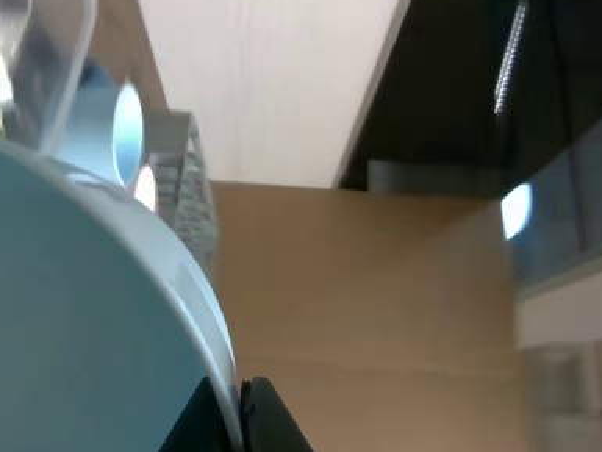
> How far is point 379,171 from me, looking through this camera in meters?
1.36
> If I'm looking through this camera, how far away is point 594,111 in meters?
2.16
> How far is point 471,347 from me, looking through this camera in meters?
1.20
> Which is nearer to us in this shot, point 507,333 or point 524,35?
point 507,333
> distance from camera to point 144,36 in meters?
0.73
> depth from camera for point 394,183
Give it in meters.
1.35
